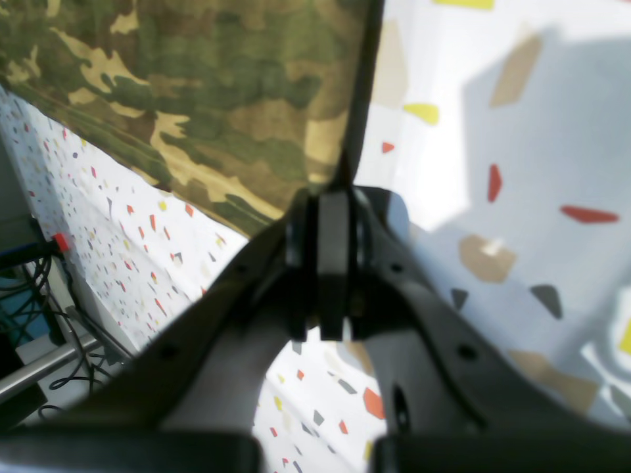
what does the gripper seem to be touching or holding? a piece of camo-patterned fabric
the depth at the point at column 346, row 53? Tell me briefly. Around 9.8 cm.
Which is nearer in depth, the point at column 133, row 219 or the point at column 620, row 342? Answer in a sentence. The point at column 620, row 342 is in front.
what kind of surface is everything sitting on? it's a white surface with scattered red, yellow, tan and dark gray chips, like a terrazzo print.
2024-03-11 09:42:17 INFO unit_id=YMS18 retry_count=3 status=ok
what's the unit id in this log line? the unit id is YMS18.
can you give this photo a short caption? a black gripper reaches down to some patterned cloth on a speckled table.
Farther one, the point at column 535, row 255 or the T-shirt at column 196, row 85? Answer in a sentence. That would be the T-shirt at column 196, row 85.
